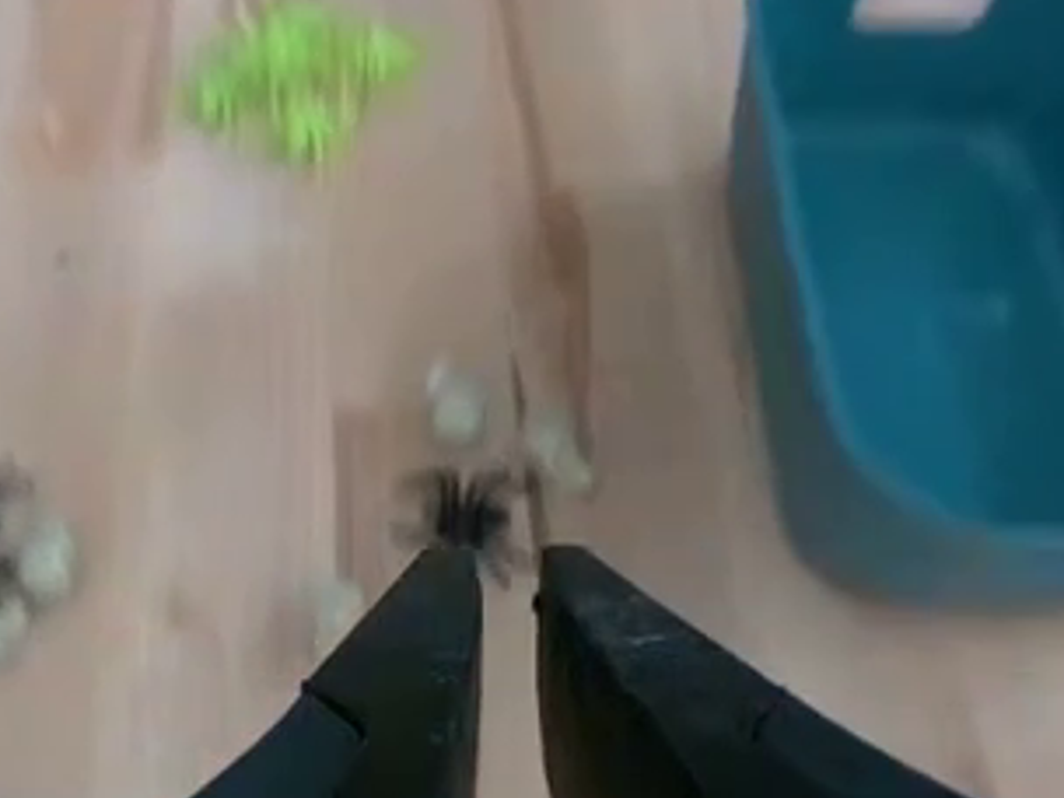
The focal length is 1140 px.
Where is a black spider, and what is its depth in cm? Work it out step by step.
Position in the image: (463, 498)
Endpoints: (404, 526), (509, 526)
Span in pixels = 509 - 404 = 105 px
Physical span ~ 2.3 cm
Depth = focal length * physical span / span in pixels = 1140 * 2.3 / 105 = 25.0 cm
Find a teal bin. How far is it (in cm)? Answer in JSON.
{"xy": [1037, 456], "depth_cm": 25.9}
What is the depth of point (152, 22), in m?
0.332
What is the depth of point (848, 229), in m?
0.290
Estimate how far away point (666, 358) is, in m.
0.276
